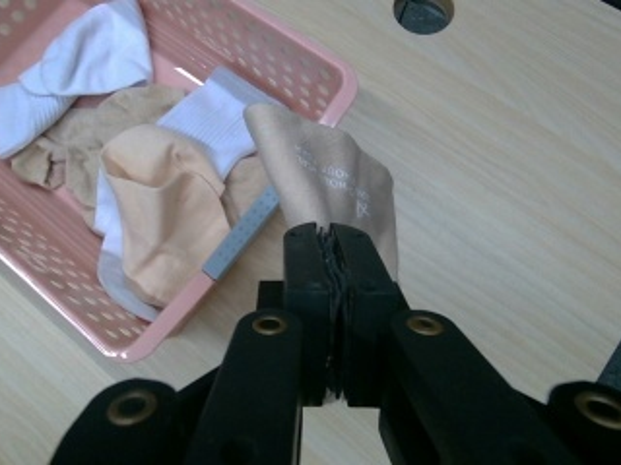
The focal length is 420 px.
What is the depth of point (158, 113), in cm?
32.5
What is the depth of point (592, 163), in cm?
31.0
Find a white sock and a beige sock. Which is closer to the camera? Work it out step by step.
White sock: at (94, 62), depth ≈ 33.6 cm
Beige sock: at (162, 179), depth ≈ 28.5 cm
Compare the depths: 28.5 < 33.6
Answer: beige sock
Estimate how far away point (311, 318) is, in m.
0.080
